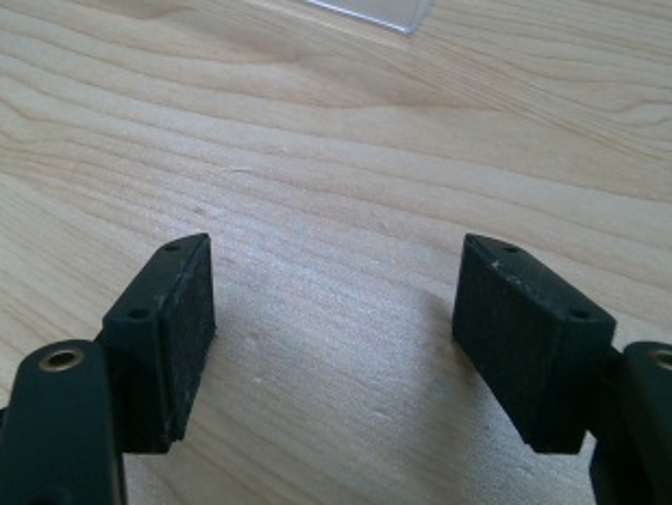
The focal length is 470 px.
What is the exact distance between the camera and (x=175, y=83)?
147 mm

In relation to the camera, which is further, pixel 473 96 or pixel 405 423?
pixel 473 96

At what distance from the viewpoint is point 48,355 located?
61mm

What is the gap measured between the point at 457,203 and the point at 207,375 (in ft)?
0.260

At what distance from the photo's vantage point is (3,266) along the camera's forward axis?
113 mm

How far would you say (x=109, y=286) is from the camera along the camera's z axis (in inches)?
4.43

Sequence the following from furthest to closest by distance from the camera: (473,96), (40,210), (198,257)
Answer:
(473,96), (40,210), (198,257)

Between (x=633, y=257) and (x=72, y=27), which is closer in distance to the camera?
(x=633, y=257)

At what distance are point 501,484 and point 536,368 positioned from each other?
3.8cm

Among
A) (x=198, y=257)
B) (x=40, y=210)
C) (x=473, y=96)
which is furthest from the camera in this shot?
(x=473, y=96)

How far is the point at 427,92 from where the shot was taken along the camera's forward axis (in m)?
0.152

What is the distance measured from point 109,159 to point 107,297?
4.4 cm

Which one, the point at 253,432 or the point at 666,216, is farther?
the point at 666,216

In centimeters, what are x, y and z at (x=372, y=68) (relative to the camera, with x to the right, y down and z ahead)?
(1.2, -6.0, 15.6)

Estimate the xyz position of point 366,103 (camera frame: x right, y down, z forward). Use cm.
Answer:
(0.9, -4.6, 14.8)

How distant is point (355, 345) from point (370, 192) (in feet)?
0.144

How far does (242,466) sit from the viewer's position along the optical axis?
0.095m

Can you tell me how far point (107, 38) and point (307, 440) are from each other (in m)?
0.146

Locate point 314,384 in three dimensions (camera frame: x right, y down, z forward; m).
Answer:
(-0.005, 0.029, 0.105)

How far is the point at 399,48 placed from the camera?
161 millimetres

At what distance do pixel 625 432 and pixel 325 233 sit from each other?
7.8 centimetres

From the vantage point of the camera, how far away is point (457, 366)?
10.9 centimetres

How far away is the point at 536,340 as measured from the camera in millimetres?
73
